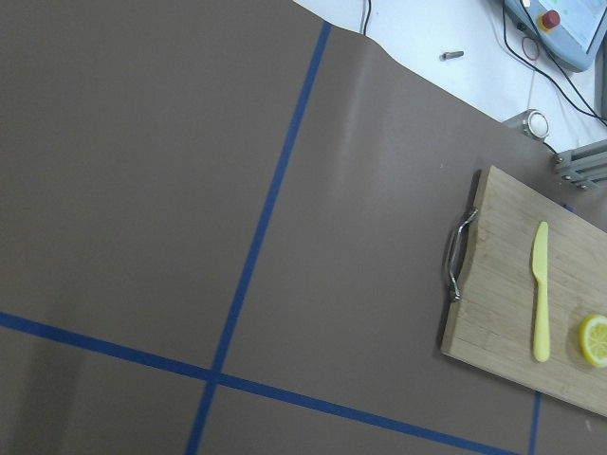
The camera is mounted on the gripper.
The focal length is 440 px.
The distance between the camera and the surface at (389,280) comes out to 485 mm.
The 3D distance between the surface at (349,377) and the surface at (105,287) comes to 251 mm.
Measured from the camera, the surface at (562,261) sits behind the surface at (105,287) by 197 mm.
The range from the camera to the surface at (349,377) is 452 mm.
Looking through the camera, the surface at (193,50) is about 434 mm away.
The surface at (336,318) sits 455 mm from the camera.
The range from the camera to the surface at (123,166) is 395 mm.
